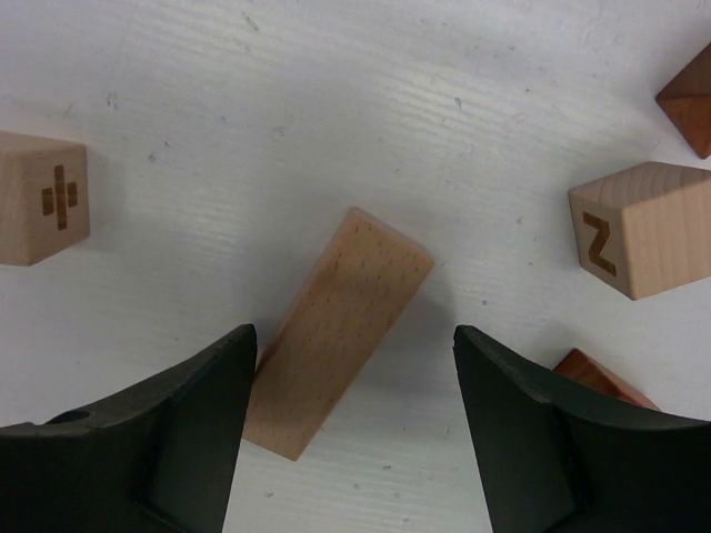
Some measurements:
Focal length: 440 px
Sweeping sideways from the photo's centre, which direction gets you to the plus before you hit the edge, left or right?
left

If y counts upward from the bottom of the image, does min(y of the plus, y of the oblong pale wooden block @ (333, 350)) equal the y of the plus?
no

If the picture were rotated 270 degrees clockwise, would the oblong pale wooden block @ (333, 350) appear below or above the plus?
above

